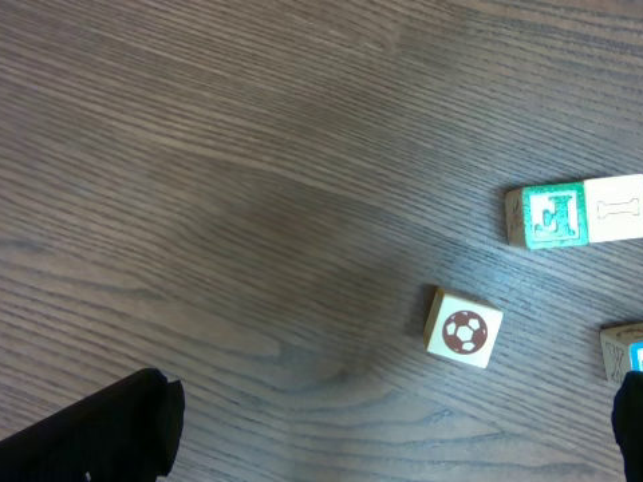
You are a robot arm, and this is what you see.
Let me know the depth of the ball-marked cube near (462,327).
[A] 13.6 centimeters [B] 21.1 centimeters
Answer: [B]
From this photo, how wide is the ball-marked cube near (462,327)?
[A] 3.3 centimeters [B] 5.6 centimeters
Answer: [A]
